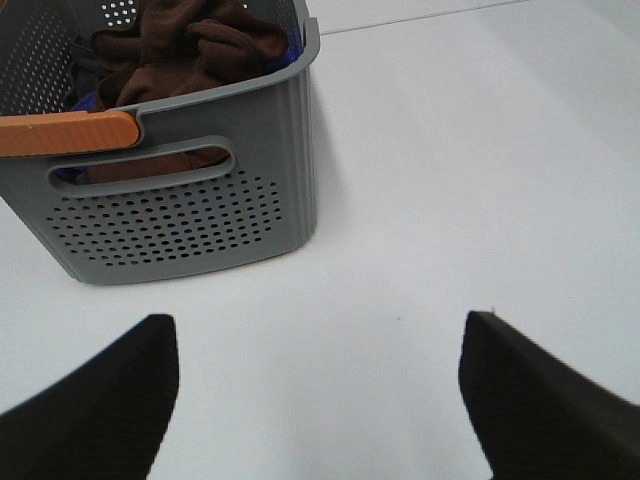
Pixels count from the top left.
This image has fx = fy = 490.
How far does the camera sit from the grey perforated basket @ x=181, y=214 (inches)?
14.4 in

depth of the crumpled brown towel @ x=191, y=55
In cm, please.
45.6 cm

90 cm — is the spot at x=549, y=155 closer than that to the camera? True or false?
true

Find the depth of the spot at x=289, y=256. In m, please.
0.449 m

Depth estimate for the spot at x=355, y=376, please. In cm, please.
37.1 cm

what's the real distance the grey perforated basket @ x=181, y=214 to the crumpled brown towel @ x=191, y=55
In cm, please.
17.2 cm

